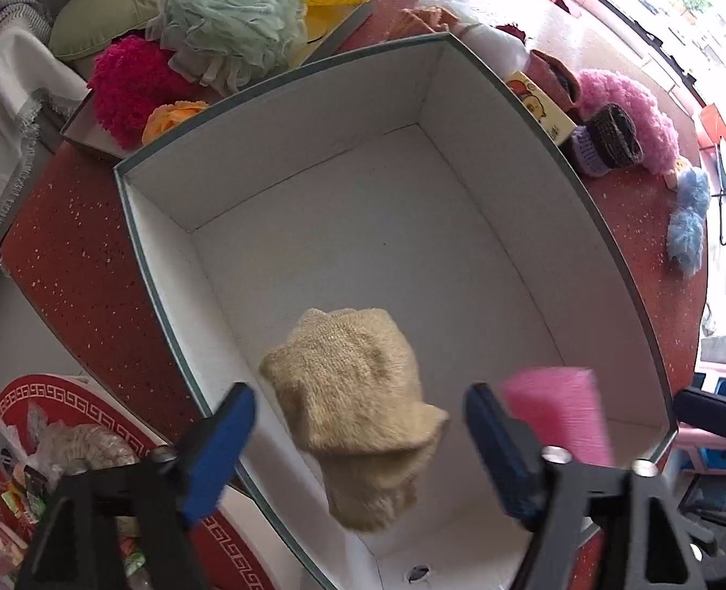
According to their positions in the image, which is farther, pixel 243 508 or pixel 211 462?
pixel 243 508

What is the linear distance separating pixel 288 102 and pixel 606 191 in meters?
0.29

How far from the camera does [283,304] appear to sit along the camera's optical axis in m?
0.21

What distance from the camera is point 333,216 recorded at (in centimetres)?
22.6

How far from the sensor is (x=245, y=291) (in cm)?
21.3

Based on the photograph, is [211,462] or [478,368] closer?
[211,462]

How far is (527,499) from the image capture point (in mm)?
60

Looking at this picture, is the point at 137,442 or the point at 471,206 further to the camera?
the point at 137,442

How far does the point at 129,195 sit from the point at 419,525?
0.27 m

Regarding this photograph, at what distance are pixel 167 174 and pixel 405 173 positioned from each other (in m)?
0.16

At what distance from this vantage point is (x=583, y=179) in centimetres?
24.9

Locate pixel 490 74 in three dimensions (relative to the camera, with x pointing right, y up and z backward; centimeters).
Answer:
(7.5, 13.0, -15.4)

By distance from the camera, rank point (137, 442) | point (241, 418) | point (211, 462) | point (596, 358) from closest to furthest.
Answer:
point (211, 462)
point (241, 418)
point (596, 358)
point (137, 442)

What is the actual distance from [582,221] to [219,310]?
0.757 feet

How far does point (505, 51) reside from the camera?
21.9cm

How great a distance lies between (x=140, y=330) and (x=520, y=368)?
276 mm

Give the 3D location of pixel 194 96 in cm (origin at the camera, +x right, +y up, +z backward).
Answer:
(-14.6, 17.3, -22.4)

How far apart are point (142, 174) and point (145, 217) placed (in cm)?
2.4

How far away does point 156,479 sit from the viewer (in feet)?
0.20

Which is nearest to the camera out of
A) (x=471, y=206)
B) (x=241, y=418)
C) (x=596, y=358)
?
(x=241, y=418)

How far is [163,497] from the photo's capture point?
0.06 metres

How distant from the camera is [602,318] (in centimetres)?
17.1

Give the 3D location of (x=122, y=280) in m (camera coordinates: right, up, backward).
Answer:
(-0.186, 0.011, -0.208)
